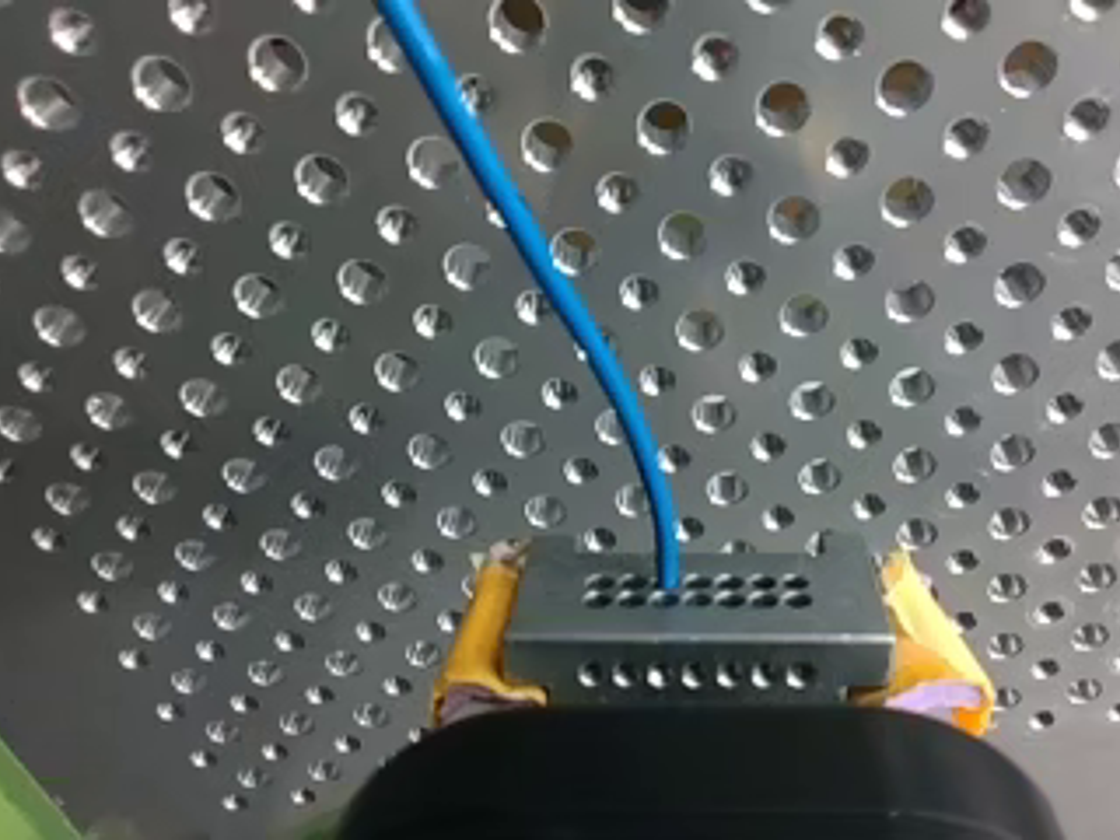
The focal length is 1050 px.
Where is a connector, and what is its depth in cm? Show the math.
Position in the image: (701, 649)
Endpoints: (512, 620), (886, 616)
Apparent span = √((886 − 512)² + (620 − 616)²) = 374 px
Physical span ≈ 4.0 cm
Depth = focal length × physical span ÷ apparent span = 1050 × 4.0 ÷ 374 = 11.2 cm
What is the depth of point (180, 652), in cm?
25.8
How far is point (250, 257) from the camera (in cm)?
19.3
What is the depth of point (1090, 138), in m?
0.18
